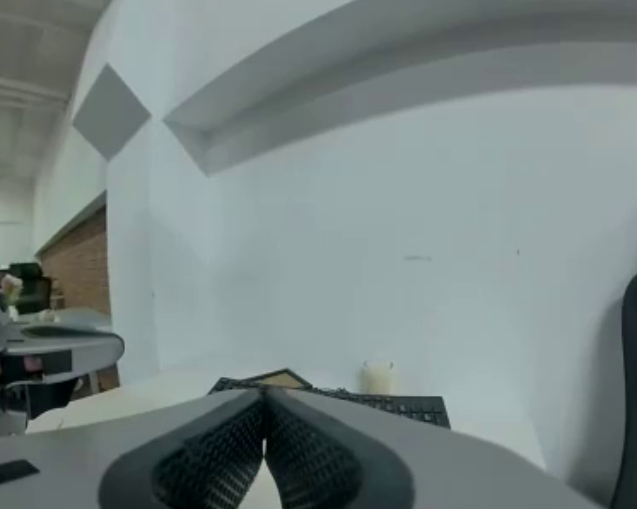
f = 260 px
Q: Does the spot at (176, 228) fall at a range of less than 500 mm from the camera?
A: no
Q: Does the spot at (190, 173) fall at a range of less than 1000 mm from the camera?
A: yes
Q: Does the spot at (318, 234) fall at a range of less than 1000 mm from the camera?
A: yes
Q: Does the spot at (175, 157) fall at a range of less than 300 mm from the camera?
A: no
